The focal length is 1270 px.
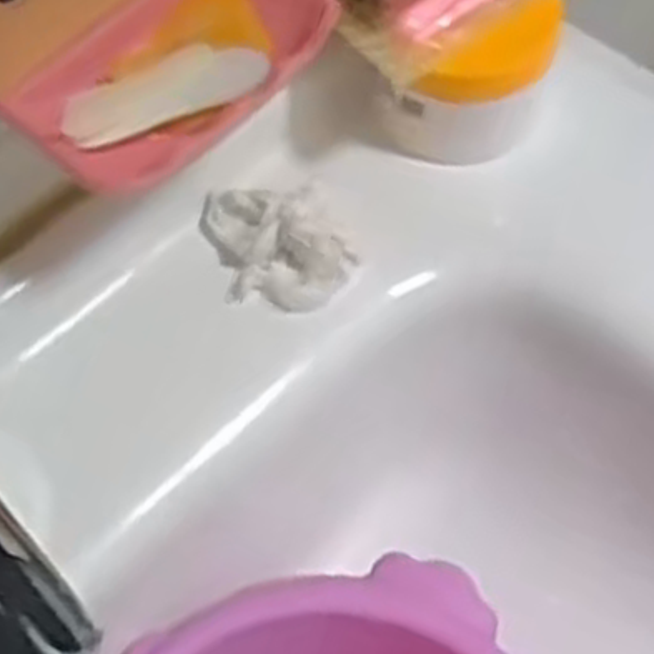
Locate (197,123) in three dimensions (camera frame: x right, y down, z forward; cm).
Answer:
(-4.9, -7.7, 47.3)

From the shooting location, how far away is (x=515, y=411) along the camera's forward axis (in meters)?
0.583

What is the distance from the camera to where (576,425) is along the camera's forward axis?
57.6 cm

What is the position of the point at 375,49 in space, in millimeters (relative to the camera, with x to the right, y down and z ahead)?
(20, -119, 538)

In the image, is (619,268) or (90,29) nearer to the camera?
(90,29)

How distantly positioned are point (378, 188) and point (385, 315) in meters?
0.060

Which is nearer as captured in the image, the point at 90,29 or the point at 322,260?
the point at 90,29

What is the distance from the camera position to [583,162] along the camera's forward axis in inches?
23.49

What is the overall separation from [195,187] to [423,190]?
0.356 ft

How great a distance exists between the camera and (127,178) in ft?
1.509

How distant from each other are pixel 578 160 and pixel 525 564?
0.617ft

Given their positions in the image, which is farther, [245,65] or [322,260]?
[322,260]

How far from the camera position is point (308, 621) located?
0.528 meters

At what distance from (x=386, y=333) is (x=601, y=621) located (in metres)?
0.160

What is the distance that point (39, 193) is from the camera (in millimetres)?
517

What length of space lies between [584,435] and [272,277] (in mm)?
157

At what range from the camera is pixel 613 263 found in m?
0.598

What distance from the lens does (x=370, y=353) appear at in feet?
1.942

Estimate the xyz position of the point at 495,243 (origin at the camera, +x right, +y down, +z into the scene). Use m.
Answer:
(0.079, -0.040, 0.605)

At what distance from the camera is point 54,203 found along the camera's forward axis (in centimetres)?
52.7

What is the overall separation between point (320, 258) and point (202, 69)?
0.354 ft
